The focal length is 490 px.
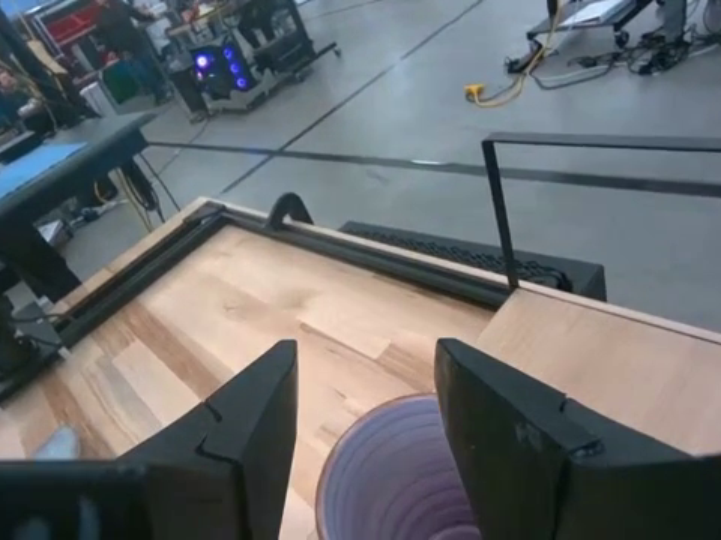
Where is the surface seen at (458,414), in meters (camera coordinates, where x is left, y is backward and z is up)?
(-0.018, -0.092, -0.027)

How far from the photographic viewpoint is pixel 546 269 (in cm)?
84.9

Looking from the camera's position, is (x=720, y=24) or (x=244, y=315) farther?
(x=720, y=24)

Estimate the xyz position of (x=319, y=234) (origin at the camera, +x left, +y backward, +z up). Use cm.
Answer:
(5.6, -64.6, 4.7)

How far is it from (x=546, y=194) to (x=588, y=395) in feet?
6.181

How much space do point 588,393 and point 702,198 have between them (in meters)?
1.771

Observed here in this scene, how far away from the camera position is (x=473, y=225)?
2057mm

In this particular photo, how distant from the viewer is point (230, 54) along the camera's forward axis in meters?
4.410

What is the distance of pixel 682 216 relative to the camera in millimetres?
1699

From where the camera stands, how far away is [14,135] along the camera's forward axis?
4.191ft

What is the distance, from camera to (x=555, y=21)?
309.5cm

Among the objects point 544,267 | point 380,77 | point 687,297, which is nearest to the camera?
point 544,267

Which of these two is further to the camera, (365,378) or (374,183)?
(374,183)

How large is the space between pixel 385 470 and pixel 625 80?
284.8cm

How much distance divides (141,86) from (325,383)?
18.065 feet

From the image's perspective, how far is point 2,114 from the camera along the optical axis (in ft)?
2.531

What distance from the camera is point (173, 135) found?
16.179 ft

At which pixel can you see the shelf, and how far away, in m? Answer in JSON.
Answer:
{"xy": [634, 377], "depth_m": 0.307}
